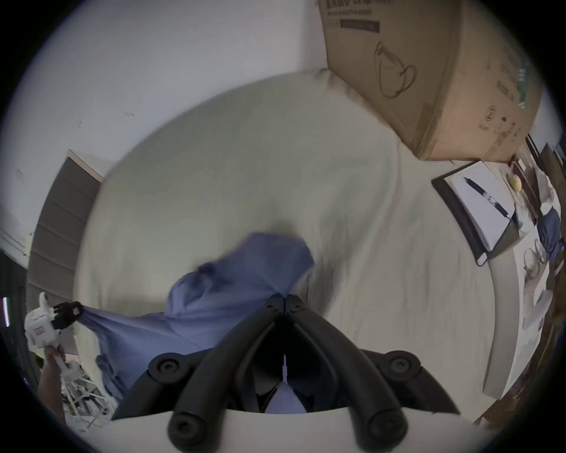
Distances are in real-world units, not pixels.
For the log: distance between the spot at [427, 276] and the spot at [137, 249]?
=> 53 centimeters
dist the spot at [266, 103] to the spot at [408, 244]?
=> 48 centimeters
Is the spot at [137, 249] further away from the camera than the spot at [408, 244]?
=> yes
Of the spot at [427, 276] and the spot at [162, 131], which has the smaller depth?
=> the spot at [427, 276]
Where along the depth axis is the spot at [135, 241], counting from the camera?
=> 30 centimeters
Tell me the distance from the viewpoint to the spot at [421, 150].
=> 21 centimeters
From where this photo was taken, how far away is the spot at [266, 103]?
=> 39 centimeters
